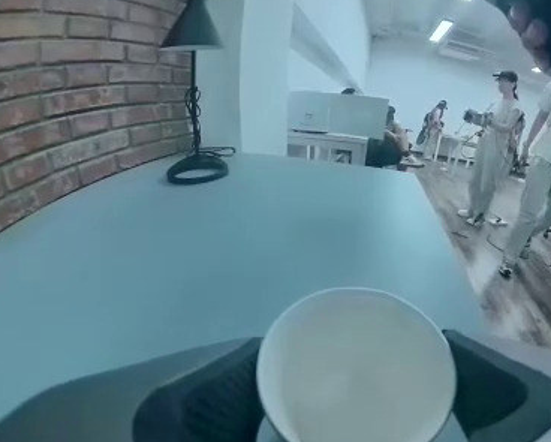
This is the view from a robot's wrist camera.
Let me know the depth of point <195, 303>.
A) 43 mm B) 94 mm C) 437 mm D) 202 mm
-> D) 202 mm
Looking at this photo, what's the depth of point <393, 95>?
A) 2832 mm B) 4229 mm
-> B) 4229 mm
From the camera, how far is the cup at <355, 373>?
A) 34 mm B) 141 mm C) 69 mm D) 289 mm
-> C) 69 mm
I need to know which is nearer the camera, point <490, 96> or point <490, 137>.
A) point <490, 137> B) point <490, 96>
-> A) point <490, 137>
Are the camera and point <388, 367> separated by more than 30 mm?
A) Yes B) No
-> A) Yes
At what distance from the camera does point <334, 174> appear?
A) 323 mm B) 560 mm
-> B) 560 mm
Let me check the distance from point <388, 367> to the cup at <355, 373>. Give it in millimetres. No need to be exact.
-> 12 mm
